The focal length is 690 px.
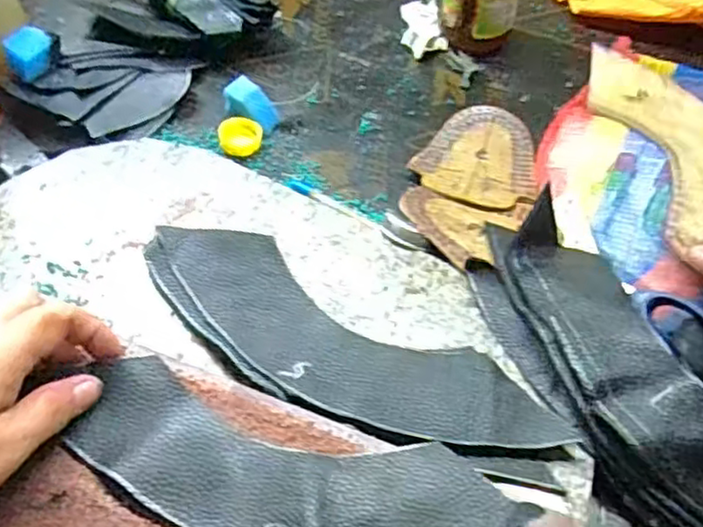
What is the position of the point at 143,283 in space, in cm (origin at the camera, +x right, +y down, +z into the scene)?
(-12.3, 1.2, 40.8)

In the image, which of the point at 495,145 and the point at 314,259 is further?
the point at 495,145

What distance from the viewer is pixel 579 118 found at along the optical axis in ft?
1.64

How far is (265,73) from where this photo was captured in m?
0.56

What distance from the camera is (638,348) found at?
1.170 feet

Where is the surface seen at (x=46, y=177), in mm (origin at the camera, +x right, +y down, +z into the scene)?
(-204, -57, 460)

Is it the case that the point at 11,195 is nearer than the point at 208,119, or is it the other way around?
the point at 11,195

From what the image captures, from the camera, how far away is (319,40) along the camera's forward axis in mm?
601

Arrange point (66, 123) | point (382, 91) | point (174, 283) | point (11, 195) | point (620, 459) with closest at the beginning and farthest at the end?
point (620, 459) → point (174, 283) → point (11, 195) → point (66, 123) → point (382, 91)

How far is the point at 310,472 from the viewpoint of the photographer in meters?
0.31

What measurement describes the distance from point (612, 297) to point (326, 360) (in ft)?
0.54

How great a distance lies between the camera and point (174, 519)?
29.5 cm

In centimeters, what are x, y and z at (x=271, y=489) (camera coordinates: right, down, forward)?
(-3.5, 9.9, 30.2)

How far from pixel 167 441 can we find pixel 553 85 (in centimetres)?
43.7

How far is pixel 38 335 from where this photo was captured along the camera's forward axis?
299 millimetres

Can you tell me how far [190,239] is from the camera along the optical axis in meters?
0.41

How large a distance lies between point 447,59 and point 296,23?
0.459 feet

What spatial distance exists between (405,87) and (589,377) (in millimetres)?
304

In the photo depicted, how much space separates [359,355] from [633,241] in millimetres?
194

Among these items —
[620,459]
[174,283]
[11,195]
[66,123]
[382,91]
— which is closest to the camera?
[620,459]

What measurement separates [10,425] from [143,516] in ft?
0.22

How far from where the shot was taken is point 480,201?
1.538 ft
